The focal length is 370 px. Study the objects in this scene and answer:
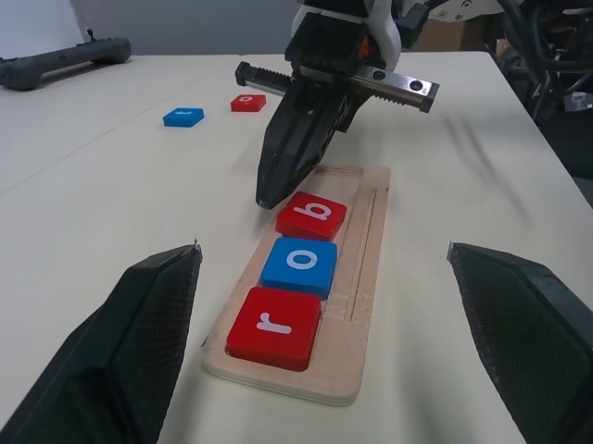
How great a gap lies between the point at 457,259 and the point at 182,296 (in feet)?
0.237

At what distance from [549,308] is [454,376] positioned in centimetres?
7.6

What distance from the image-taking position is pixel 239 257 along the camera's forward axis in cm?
19.0

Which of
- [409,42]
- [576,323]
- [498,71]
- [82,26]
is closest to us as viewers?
[576,323]

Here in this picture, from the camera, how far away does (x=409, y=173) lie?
253 mm

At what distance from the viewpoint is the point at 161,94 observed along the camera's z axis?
1.476 ft

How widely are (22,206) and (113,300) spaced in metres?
0.232

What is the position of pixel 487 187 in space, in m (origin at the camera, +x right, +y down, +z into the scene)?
(0.124, -0.022, 0.234)

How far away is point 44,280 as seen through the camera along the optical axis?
18.3 cm

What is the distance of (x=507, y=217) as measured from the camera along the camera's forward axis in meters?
0.206

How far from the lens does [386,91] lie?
195 millimetres

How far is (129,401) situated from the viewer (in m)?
0.063

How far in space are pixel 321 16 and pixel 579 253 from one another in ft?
0.586

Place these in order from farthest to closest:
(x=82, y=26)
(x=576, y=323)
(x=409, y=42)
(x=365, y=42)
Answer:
(x=82, y=26), (x=409, y=42), (x=365, y=42), (x=576, y=323)

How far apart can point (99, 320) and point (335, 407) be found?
3.46 inches

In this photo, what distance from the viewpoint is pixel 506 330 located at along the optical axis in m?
0.078

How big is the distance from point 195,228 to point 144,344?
15.0 centimetres

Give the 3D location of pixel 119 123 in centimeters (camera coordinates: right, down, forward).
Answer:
(-18.0, -10.0, 37.1)

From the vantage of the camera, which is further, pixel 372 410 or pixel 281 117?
pixel 281 117

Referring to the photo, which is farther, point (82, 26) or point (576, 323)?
point (82, 26)

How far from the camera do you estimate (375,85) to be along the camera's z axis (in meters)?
0.193

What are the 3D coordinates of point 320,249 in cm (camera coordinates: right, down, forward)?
(1.2, 1.3, 17.3)
